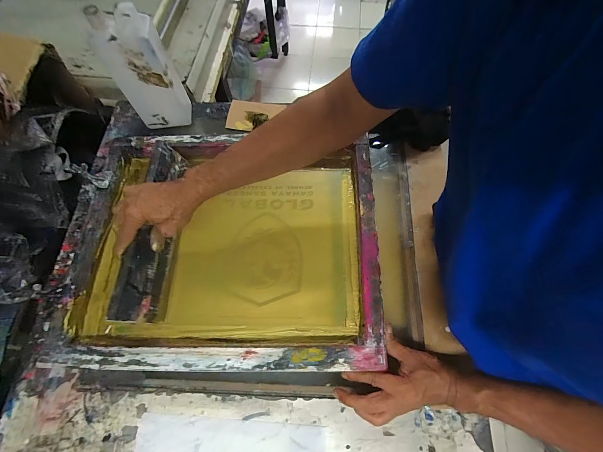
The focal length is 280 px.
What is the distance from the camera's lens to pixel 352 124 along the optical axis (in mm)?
353

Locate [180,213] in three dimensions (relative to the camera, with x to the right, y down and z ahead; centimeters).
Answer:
(-17.2, -1.8, 40.0)

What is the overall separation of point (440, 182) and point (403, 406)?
15.65 inches

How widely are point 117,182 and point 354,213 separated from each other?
0.44 metres

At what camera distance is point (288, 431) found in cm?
41.0

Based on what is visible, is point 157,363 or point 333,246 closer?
point 157,363

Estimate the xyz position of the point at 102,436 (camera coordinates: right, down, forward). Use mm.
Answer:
(-285, 301, 403)

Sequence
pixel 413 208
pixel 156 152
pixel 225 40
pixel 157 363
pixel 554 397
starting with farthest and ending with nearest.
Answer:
pixel 225 40 > pixel 413 208 > pixel 156 152 > pixel 157 363 > pixel 554 397

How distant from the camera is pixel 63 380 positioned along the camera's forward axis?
1.403 ft

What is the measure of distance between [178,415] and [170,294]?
178 millimetres

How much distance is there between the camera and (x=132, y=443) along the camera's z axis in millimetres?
402

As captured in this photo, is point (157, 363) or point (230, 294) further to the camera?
point (230, 294)

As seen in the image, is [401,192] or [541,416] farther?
[401,192]

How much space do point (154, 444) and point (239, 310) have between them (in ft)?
0.69

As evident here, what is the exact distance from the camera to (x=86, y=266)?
0.46 metres

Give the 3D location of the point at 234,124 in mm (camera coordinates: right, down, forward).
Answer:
(-144, -217, 606)

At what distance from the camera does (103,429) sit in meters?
0.41

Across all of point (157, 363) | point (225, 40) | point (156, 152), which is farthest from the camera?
point (225, 40)

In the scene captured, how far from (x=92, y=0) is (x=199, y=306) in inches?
35.28

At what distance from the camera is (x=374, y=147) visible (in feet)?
1.89

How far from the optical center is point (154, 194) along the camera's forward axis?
398mm

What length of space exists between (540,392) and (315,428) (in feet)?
0.95

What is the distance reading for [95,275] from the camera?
463mm
